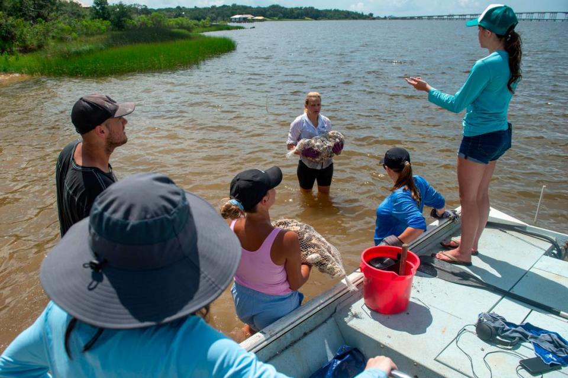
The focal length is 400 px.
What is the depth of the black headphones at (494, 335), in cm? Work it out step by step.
Edges: (475, 323), (516, 345)
Real span across the view ~ 33.0 cm
Apparent span = sqrt((516 - 475)**2 + (345 - 323)**2) = 47 px
Distance from the camera = focal length * real span / apparent span = 400 * 33.0 / 47 = 280.9 cm
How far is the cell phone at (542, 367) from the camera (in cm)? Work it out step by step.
Edges: (519, 361), (561, 367)
Real span across the view ~ 28.1 cm
Apparent span = sqrt((561 - 519)**2 + (367 - 361)**2) = 42 px
Distance from the camera = focal length * real span / apparent span = 400 * 28.1 / 42 = 267.6 cm
